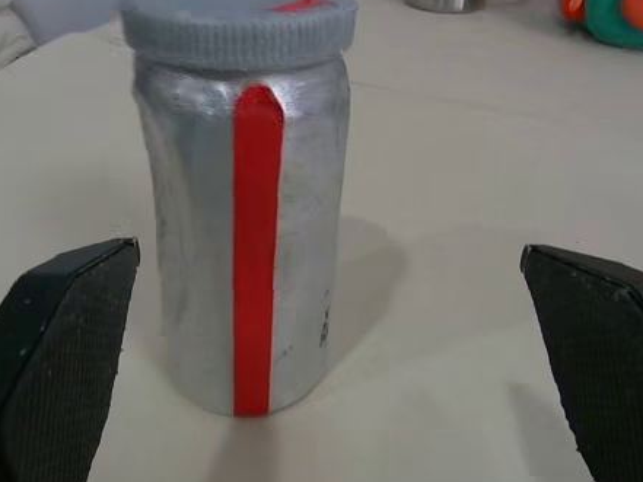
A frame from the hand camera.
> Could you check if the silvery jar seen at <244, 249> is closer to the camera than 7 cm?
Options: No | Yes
No
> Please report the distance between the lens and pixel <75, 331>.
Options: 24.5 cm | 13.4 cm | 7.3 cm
7.3 cm
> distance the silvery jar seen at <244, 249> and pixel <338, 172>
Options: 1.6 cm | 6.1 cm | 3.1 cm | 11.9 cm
3.1 cm
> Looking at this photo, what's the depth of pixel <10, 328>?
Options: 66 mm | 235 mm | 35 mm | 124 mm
66 mm
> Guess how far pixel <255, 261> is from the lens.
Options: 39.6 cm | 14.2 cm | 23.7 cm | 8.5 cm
14.2 cm
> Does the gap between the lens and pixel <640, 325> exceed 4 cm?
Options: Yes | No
Yes
